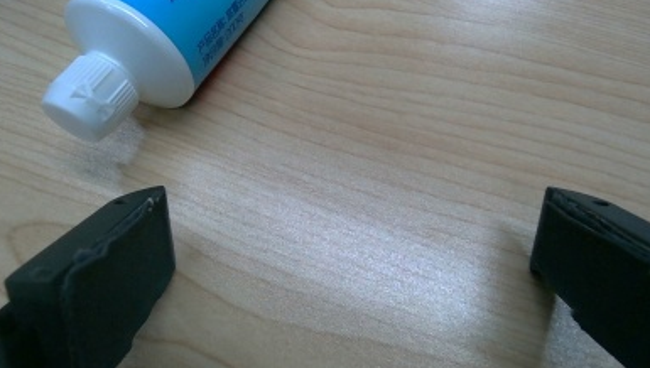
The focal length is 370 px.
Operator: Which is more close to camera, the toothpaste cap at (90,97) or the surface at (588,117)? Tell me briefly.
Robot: It's the toothpaste cap at (90,97).
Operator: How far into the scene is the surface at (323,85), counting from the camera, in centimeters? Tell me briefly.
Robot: It's about 12.5 cm away.
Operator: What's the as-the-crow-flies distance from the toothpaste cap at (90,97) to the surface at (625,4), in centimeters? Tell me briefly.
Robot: The distance is about 19.0 cm.
